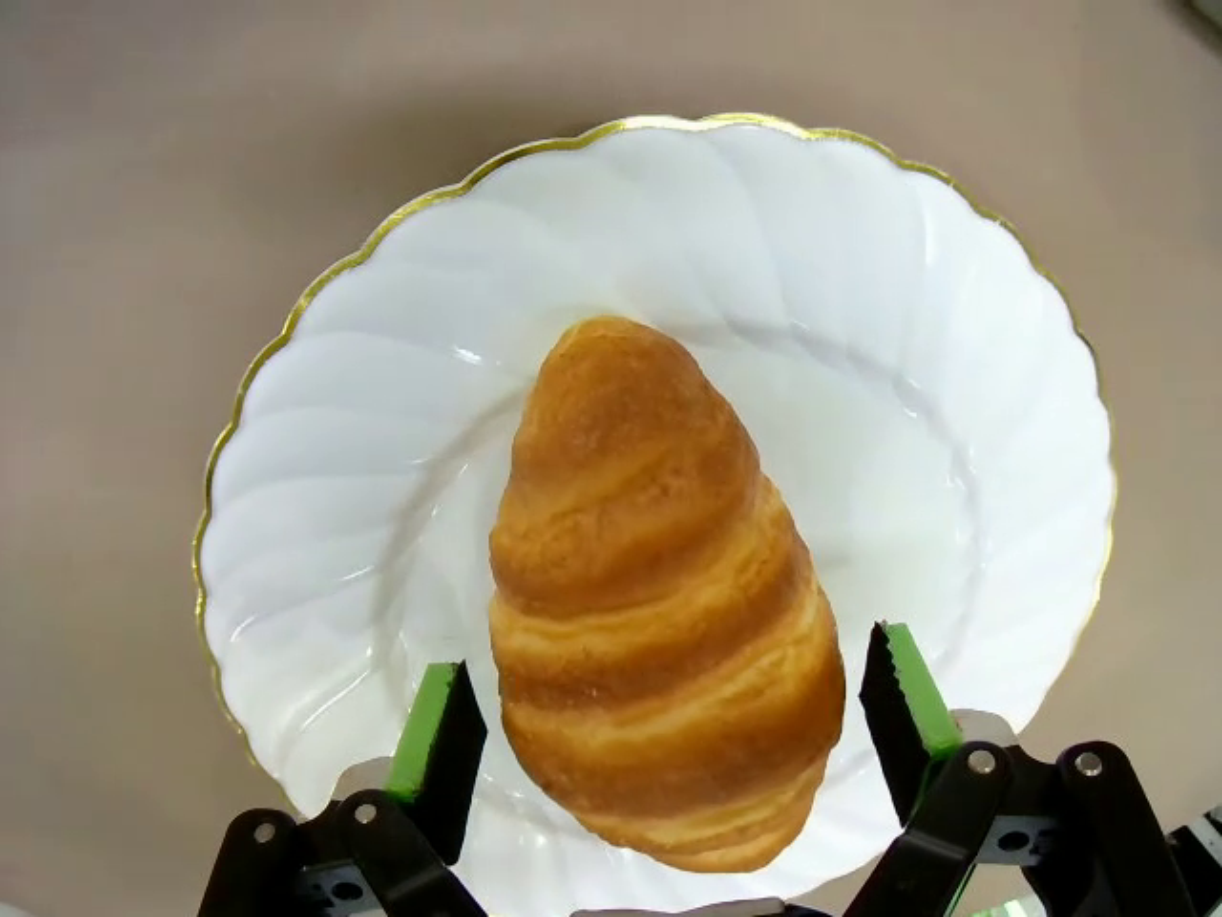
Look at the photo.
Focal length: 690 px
How wide do my fingers need to spread to hold the bread @ (659,574)? (Unit: mm)
=> About 62 millimetres
Straight-line distance, the bread @ (659,574) to the round white plate @ (917,344)? (Unit: mm)
=> About 70 millimetres
Quick one: depth of the bread @ (659,574)? (Unit: mm)
=> About 109 millimetres
